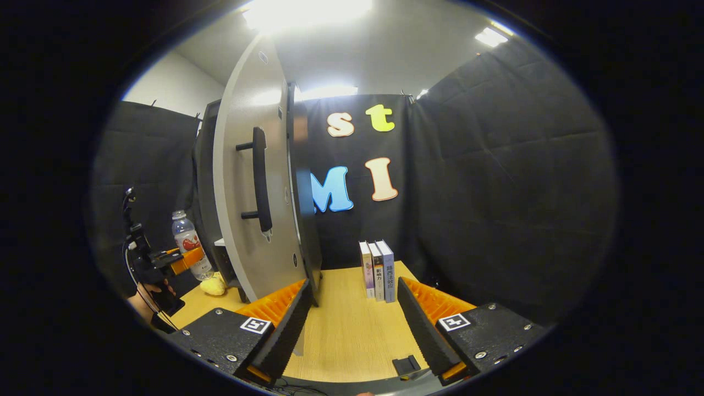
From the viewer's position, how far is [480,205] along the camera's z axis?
0.649 m

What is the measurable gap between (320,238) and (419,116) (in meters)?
1.119

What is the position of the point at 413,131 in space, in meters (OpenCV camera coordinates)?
(0.414, -0.545, 1.058)

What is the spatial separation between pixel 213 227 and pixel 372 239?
849 millimetres

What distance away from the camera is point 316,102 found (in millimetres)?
1091

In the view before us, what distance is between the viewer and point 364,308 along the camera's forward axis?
56.8 centimetres

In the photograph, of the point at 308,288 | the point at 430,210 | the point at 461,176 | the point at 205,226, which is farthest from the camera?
the point at 430,210

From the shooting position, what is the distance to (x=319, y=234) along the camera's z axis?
101.4 cm

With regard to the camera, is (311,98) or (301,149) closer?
(301,149)

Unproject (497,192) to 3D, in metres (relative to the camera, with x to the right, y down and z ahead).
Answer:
(0.617, -0.048, 0.557)

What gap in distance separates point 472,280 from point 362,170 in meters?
0.950

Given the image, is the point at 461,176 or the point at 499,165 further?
the point at 461,176

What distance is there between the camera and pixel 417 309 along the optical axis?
0.090 metres

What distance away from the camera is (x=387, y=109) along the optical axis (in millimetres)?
1115

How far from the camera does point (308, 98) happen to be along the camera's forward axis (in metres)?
1.086

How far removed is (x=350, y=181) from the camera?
1040 millimetres

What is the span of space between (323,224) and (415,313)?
3.120 feet

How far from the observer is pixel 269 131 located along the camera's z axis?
0.309m

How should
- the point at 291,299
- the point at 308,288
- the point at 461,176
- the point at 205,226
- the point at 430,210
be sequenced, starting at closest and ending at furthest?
the point at 291,299 < the point at 308,288 < the point at 205,226 < the point at 461,176 < the point at 430,210

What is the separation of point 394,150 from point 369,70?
1.797 metres

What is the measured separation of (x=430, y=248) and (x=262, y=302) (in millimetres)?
1031

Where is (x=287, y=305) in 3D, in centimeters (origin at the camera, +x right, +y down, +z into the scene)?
(-4.8, 8.7, 10.2)

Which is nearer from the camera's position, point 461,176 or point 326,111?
point 461,176
